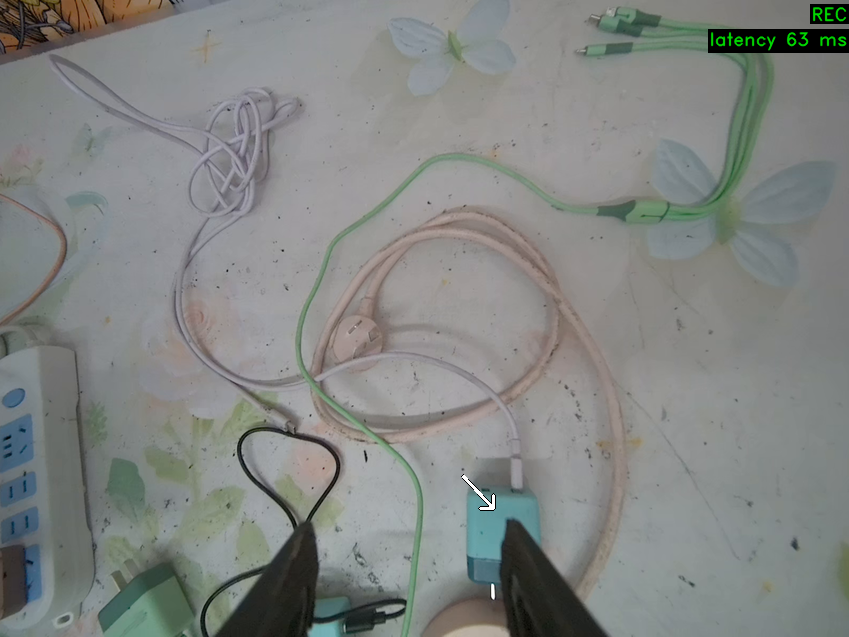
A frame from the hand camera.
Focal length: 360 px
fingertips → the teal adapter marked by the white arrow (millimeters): 125
